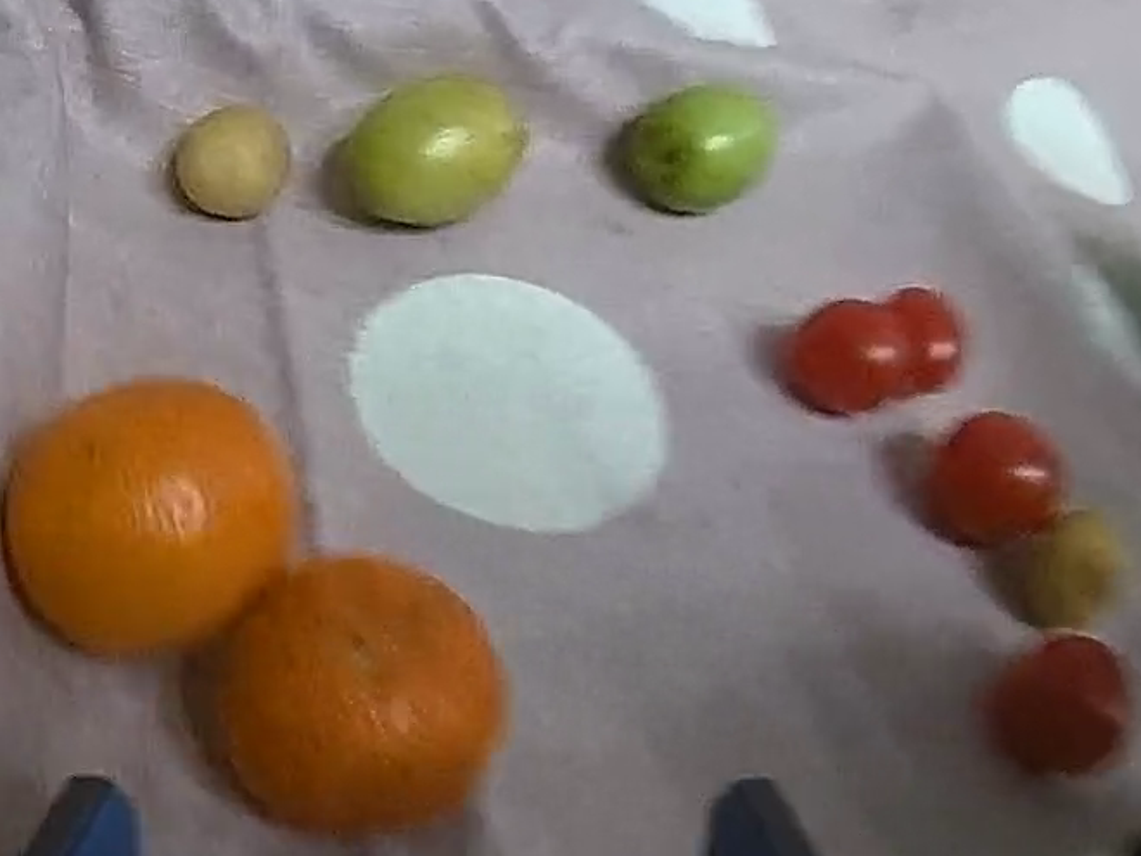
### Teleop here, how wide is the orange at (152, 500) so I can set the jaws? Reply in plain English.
Probably around 1.7in.

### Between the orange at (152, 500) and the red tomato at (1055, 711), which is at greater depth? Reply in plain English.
The red tomato sits farther back.

